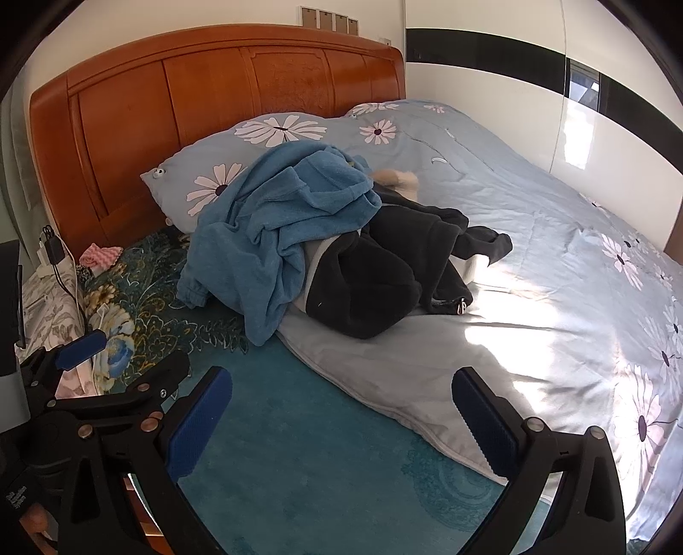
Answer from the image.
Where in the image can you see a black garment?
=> 376,281
